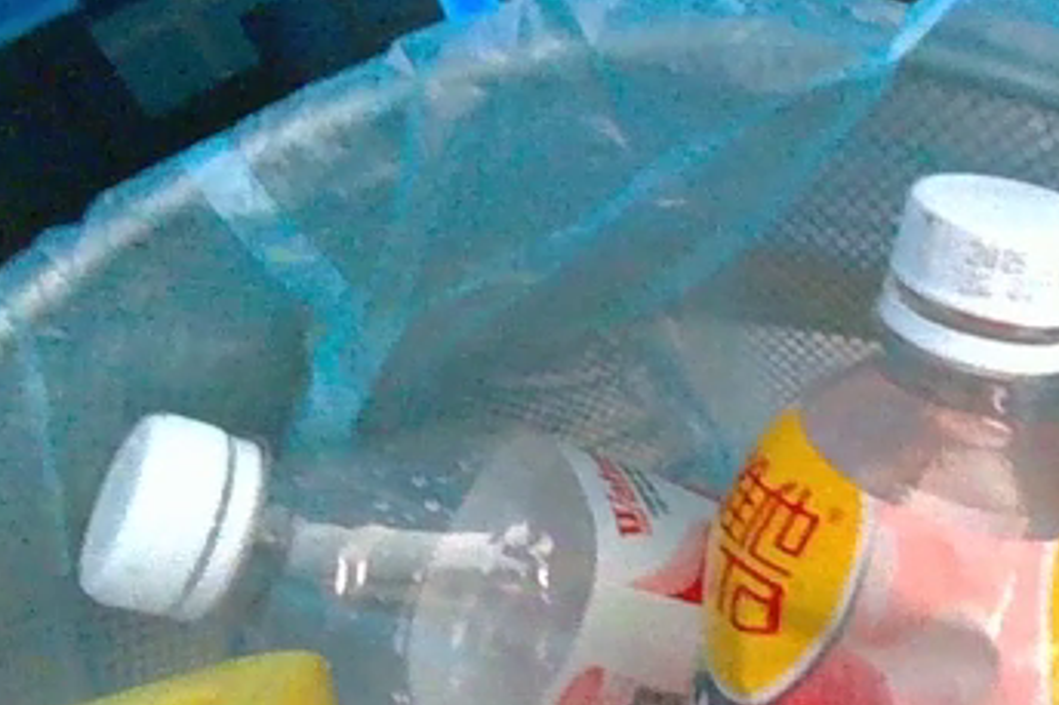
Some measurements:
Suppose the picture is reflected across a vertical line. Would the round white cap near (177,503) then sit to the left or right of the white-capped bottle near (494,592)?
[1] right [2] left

1

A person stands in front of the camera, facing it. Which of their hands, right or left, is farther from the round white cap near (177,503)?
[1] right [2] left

2

